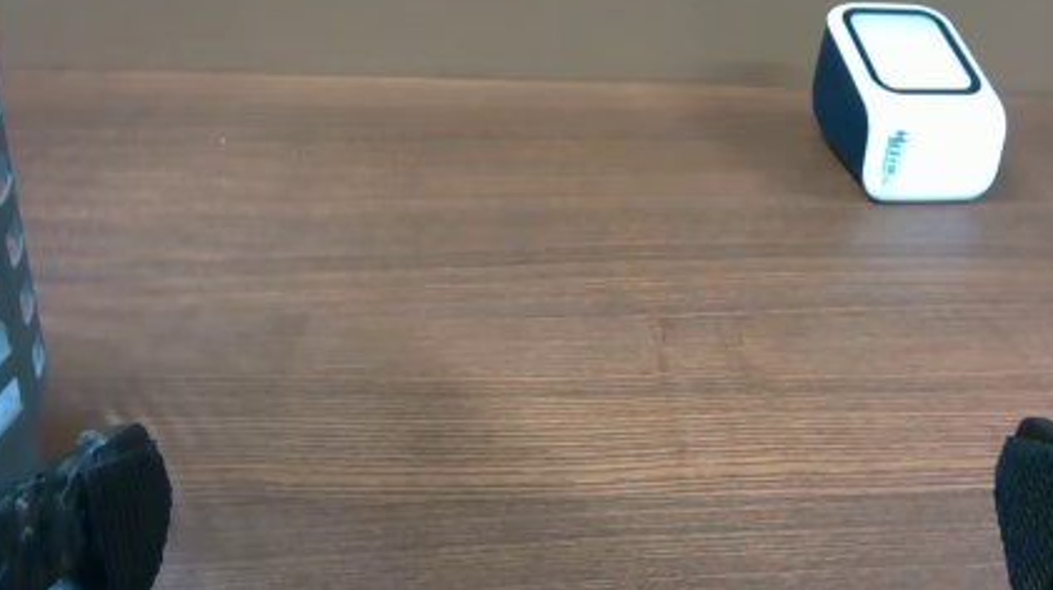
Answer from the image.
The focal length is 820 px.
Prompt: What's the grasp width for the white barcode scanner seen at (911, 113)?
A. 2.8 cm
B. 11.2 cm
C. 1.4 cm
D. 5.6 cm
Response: B

